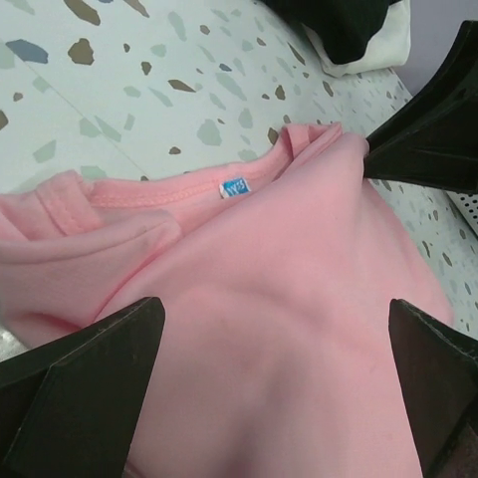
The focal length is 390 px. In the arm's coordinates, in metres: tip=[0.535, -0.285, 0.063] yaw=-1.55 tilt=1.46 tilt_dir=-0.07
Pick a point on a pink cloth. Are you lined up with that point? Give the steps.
Pink cloth: at (277, 278)
Spot straight below the gripper: (232, 327)
Offset right in the picture ≈ 0.019 m
Offset up in the picture ≈ 0.028 m
Picture right, in the arm's axes = (cos(yaw), sin(yaw)) = (cos(-1.55), sin(-1.55)) = (0.021, -1.000)
Picture up, in the arm's axes = (-sin(yaw), cos(yaw)) = (1.000, 0.021)
Move = offset right · picture right + offset up · picture up = 0.019 · (0.021, -1.000) + 0.028 · (1.000, 0.021) = (0.028, -0.018) m
New position = tip + move = (0.535, -0.285) + (0.028, -0.018) = (0.563, -0.303) m
Length of the move = √(0.028² + (-0.018)²) = 0.033 m
Lined up (within 0.02 m)? 0.033 ≥ 0.02, so no
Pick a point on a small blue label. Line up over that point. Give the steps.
Small blue label: at (237, 186)
Spot straight below the gripper: (232, 327)
Offset right in the picture ≈ 0.005 m
Offset up in the picture ≈ 0.094 m
Picture right, in the arm's axes = (cos(yaw), sin(yaw)) = (cos(-1.55), sin(-1.55)) = (0.021, -1.000)
Picture up, in the arm's axes = (-sin(yaw), cos(yaw)) = (1.000, 0.021)
Move = offset right · picture right + offset up · picture up = 0.005 · (0.021, -1.000) + 0.094 · (1.000, 0.021) = (0.094, -0.003) m
New position = tip + move = (0.535, -0.285) + (0.094, -0.003) = (0.629, -0.288) m
Length of the move = √(0.094² + (-0.003)²) = 0.094 m
Lined up to begin with (within 0.02 m)? 0.094 ≥ 0.02, so no
